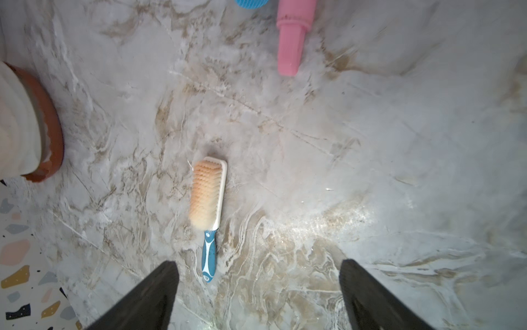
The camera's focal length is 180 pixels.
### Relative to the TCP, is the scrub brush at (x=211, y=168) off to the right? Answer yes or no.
no

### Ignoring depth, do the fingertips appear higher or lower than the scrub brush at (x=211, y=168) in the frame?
lower

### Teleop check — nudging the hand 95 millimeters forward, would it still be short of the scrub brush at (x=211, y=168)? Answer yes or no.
yes

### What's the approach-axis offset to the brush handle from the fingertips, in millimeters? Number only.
128

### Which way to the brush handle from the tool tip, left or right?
left

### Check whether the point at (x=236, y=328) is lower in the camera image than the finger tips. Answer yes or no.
yes

